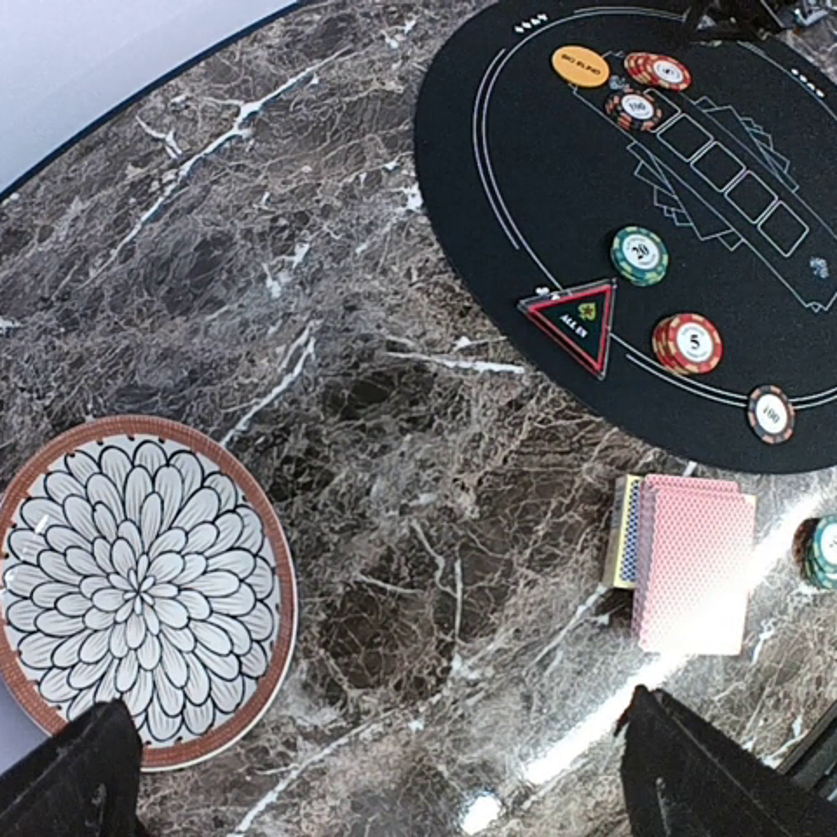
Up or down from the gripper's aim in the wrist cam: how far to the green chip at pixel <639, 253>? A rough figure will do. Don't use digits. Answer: up by four centimetres
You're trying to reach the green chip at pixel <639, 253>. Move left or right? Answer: right
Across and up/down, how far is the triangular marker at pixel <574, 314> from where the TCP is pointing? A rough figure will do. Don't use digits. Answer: right by thirteen centimetres, up by zero centimetres
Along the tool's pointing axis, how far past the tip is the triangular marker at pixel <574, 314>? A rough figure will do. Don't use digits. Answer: thirty centimetres
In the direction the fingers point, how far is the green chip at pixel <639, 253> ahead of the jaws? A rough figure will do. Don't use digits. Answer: thirty-one centimetres
